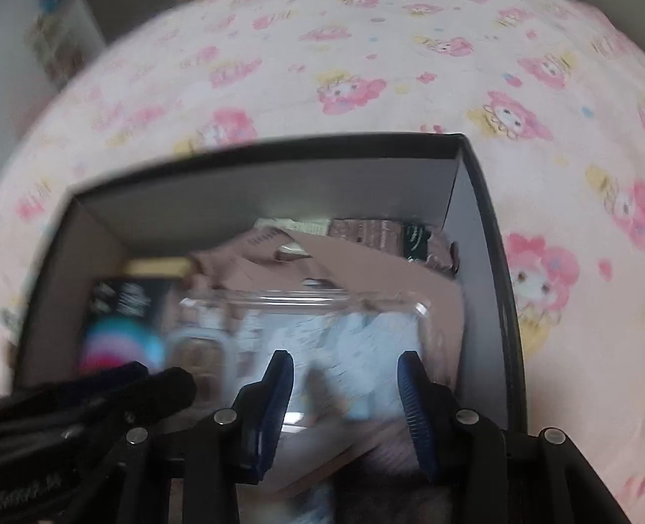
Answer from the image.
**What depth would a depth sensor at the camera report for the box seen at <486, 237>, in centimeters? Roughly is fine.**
12 cm

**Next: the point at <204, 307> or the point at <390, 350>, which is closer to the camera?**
The point at <390, 350>

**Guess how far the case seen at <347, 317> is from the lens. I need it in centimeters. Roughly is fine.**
15 cm

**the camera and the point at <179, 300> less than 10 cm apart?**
No

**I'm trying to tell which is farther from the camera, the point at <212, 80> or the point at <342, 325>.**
The point at <212, 80>

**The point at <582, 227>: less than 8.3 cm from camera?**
No

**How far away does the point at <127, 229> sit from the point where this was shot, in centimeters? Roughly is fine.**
23 cm

